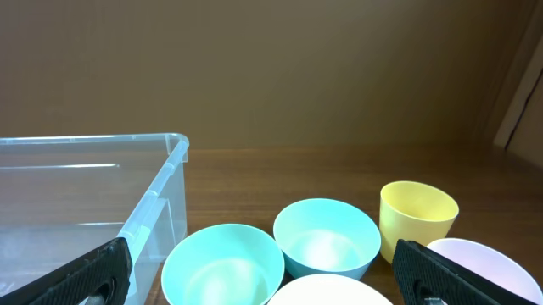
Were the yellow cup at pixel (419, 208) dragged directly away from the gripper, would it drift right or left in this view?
Right.
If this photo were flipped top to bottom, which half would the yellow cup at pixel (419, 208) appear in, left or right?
Right.
